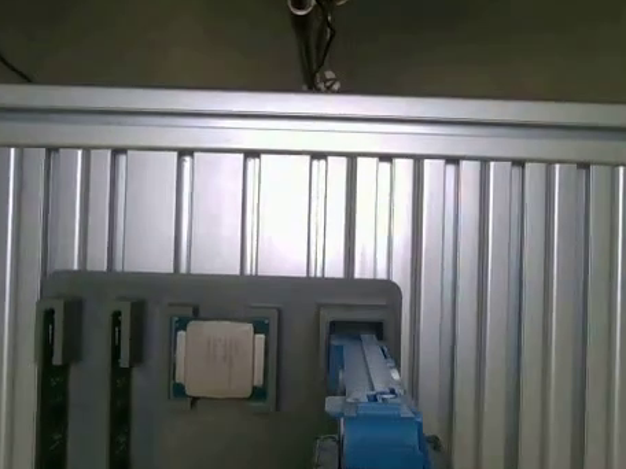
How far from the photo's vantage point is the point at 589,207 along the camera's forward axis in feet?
1.05

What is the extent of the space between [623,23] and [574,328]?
110.4 cm

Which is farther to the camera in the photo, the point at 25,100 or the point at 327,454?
the point at 25,100

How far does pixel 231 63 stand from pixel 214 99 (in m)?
0.89

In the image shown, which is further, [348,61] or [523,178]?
[348,61]

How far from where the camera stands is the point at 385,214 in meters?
0.32

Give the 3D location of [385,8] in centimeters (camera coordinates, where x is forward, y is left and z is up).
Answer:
(114.0, -15.3, 47.8)

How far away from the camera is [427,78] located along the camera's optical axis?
1128 millimetres

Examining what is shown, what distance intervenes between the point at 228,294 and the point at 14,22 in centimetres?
114.6

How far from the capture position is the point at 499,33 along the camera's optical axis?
3.730ft

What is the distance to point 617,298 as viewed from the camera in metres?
0.32

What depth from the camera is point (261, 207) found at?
32.1cm

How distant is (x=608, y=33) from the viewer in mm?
1141

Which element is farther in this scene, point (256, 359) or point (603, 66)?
point (603, 66)

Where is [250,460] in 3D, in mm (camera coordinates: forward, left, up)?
(306, 35, -128)

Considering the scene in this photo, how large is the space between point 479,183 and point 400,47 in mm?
894

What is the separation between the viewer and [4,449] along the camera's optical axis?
0.32 m
